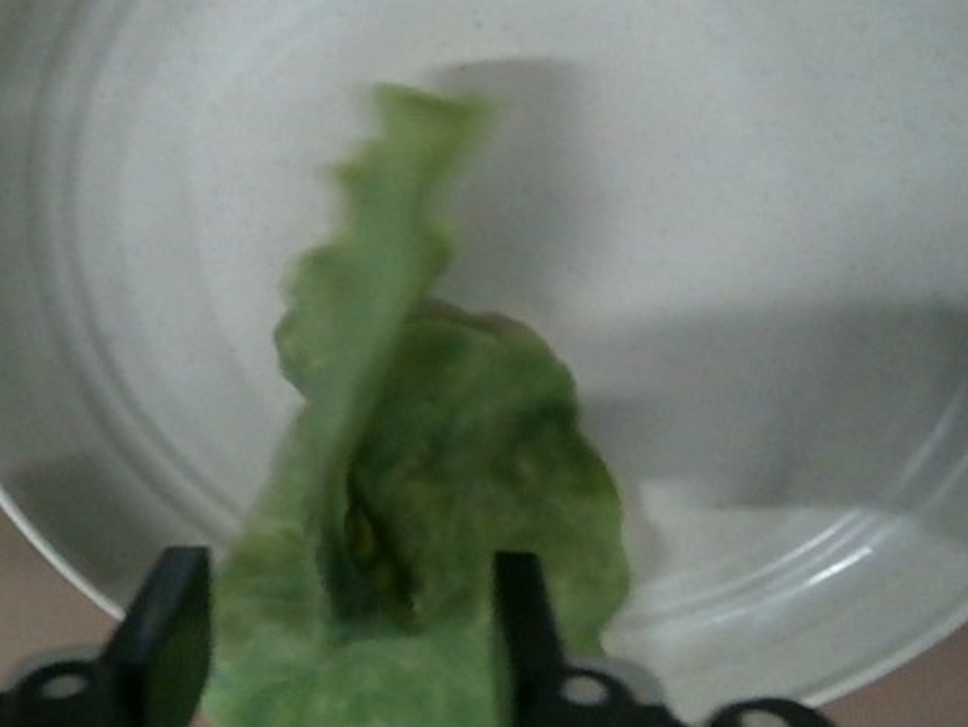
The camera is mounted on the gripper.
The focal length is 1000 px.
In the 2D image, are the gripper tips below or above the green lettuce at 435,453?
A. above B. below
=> B
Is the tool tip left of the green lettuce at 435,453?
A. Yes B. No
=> A
